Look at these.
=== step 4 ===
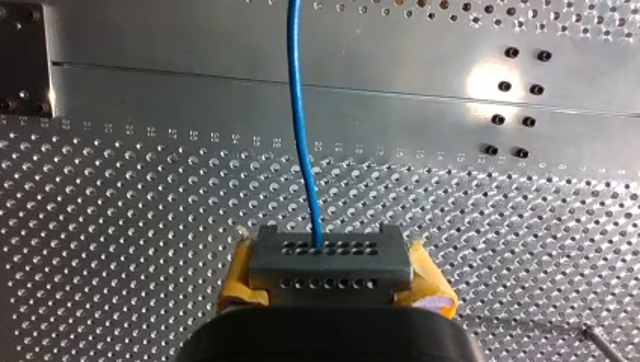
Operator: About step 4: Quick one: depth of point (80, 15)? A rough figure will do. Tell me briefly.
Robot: Maybe 0.40 m.
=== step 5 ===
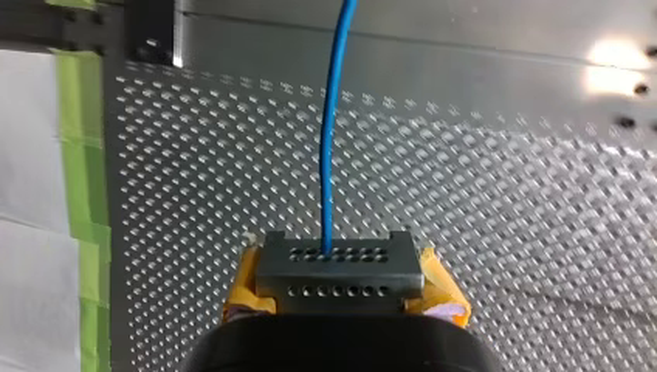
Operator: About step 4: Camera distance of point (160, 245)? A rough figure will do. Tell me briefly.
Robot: That's 0.47 m.
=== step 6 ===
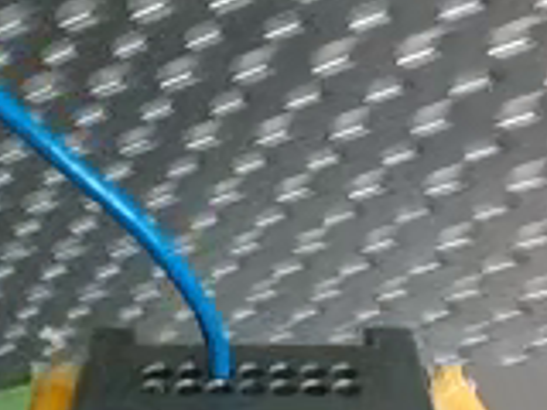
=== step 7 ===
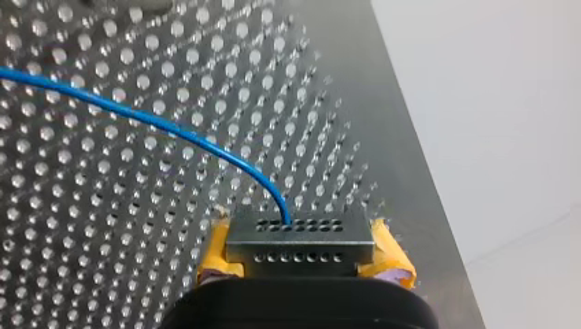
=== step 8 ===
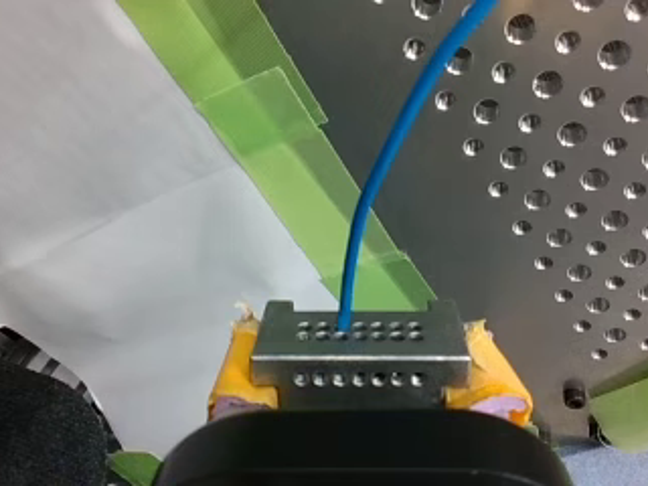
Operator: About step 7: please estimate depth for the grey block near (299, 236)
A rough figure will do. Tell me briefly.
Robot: Roughly 0.11 m from the viewpoint.
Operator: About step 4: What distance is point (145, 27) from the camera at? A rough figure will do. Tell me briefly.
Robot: It's roughly 0.41 m from the lens.
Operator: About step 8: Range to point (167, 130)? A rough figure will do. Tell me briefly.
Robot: I'd estimate 0.24 m.
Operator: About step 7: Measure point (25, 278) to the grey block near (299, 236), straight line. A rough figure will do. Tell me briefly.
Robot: It's about 0.33 m.
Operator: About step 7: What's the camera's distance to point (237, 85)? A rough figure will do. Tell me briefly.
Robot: Approximately 0.31 m.
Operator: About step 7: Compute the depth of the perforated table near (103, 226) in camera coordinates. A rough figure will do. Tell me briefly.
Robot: Roughly 0.34 m from the viewpoint.
